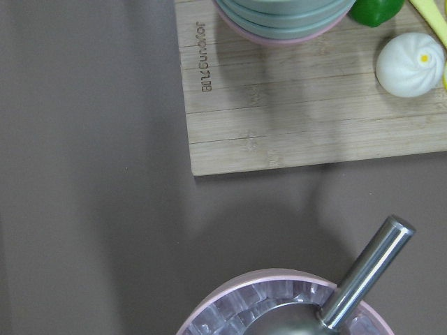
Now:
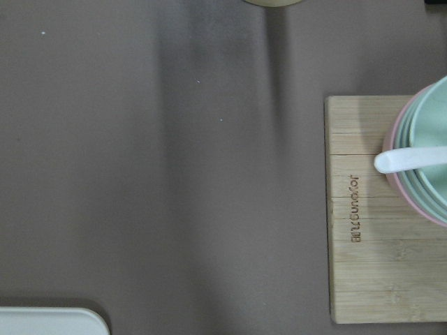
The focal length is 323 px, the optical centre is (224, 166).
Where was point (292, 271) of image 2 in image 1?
[150, 132]
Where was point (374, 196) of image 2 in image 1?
[223, 42]
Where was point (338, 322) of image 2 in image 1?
[194, 174]
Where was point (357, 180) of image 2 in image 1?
[203, 27]
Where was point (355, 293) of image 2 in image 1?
[209, 143]
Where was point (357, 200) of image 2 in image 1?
[205, 48]
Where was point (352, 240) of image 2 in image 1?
[203, 90]
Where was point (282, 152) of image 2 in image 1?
[131, 10]
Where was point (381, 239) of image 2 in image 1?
[233, 86]
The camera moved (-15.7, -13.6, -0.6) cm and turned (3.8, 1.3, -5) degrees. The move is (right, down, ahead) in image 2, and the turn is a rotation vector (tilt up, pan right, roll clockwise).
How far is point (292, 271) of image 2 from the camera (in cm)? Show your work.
In image 1: (150, 132)
Lens distortion: small
Corrected for the turn = (150, 132) rotated by (-3.8, -1.3, 5) degrees = (145, 147)
Parallax in x = 145 - 292 = -147 px
Pixels from centre = 145 - 224 = -79 px
Depth = (focal length * move right - pixels from centre * move ahead) / parallax = (323 * (-15.7) - (-79) * (-0.6)) / (-147) = (-5071.1 - 47.4) / (-147) = -5118.5 / (-147) = 34.8 cm
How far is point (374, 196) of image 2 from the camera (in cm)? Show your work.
In image 1: (223, 42)
Lens distortion: small
Corrected for the turn = (223, 42) rotated by (-3.8, -1.3, 5) degrees = (225, 66)
Parallax in x = 225 - 374 = -149 px
Pixels from centre = 225 - 224 = 1 px
Depth = (focal length * move right - pixels from centre * move ahead) / parallax = (323 * (-15.7) - 1 * (-0.6)) / (-149) = (-5071.1 - (-0.6)) / (-149) = -5070.5 / (-149) = 34.0 cm
